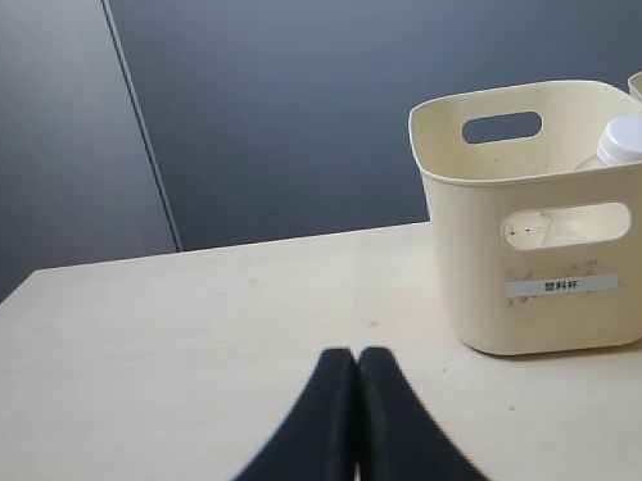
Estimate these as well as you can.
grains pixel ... No grains visible.
depth to the bottle ... 0.435 m.
